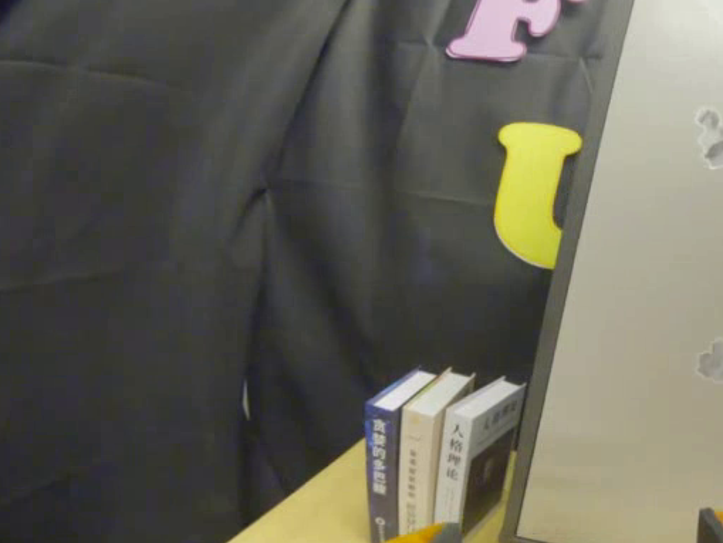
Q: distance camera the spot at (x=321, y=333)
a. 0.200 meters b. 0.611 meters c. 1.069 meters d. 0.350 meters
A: c
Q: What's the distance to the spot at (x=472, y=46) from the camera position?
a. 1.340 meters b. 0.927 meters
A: b
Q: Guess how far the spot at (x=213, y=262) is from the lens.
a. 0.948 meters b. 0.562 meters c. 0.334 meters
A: a
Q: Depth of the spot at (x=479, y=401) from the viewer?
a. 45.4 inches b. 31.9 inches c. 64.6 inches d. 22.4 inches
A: d
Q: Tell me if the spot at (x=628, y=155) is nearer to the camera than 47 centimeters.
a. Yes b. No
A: a
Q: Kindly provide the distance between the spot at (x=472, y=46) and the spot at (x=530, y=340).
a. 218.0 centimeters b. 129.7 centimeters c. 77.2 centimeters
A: c
